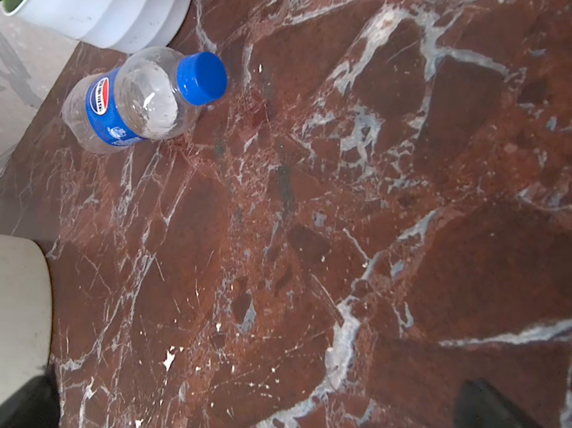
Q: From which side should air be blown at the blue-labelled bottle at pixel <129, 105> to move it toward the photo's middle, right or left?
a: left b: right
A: a
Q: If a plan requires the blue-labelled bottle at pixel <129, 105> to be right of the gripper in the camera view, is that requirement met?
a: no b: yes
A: a
